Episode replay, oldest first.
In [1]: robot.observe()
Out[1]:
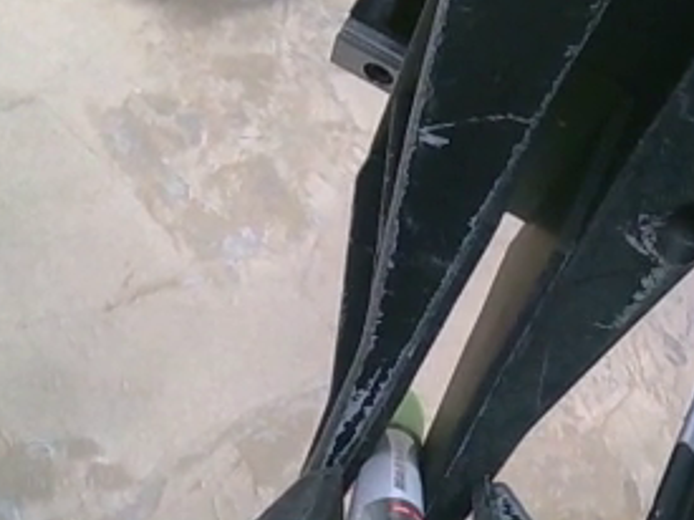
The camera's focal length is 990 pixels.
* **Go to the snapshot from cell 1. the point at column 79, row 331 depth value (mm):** 328
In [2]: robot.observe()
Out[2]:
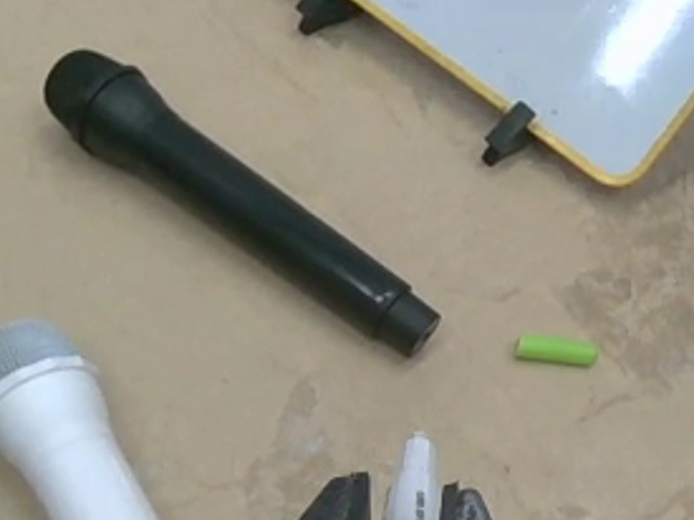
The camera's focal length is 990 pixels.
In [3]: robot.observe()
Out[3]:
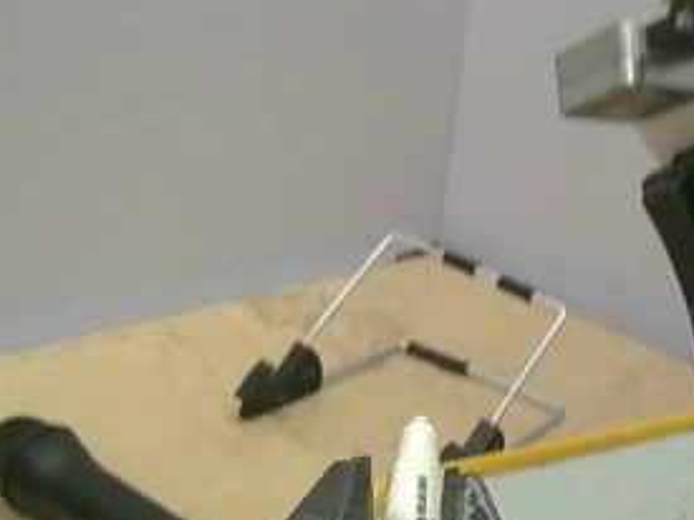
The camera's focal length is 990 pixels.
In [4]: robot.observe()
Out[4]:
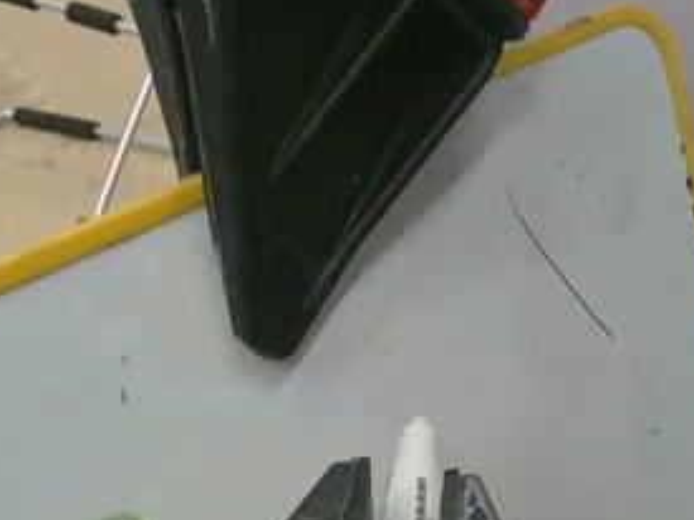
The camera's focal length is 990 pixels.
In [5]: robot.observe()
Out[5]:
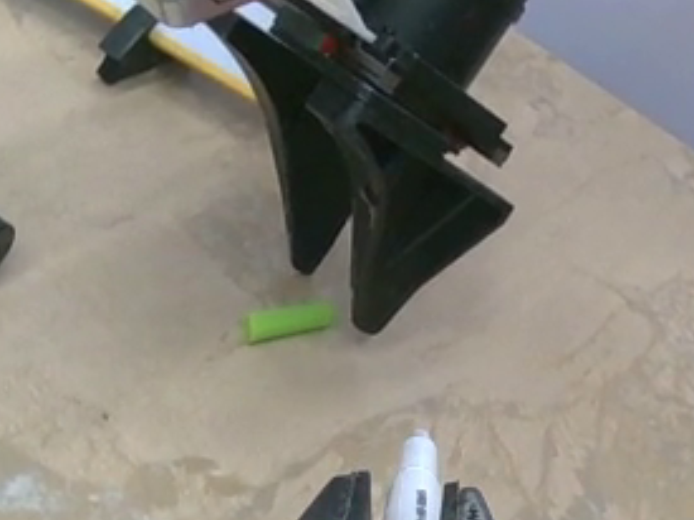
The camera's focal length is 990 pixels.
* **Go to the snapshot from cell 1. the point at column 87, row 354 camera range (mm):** 326
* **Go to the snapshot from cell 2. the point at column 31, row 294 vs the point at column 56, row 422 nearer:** point at column 56, row 422
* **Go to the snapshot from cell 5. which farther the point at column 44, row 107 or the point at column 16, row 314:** point at column 44, row 107
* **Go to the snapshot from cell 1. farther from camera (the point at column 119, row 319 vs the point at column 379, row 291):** point at column 119, row 319
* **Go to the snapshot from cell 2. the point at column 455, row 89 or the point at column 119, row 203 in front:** point at column 119, row 203
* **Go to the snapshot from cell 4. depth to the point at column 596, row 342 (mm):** 261
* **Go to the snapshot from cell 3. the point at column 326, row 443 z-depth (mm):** 631
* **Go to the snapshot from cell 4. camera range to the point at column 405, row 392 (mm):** 226
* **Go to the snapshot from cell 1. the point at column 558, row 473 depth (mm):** 442
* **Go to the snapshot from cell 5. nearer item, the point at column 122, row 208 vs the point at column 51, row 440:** point at column 51, row 440
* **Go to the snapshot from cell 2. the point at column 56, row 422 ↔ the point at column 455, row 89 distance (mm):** 346
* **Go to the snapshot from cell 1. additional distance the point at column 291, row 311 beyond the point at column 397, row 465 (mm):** 250
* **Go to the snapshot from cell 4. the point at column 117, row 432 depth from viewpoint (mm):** 191
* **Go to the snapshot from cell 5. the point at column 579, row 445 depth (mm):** 423
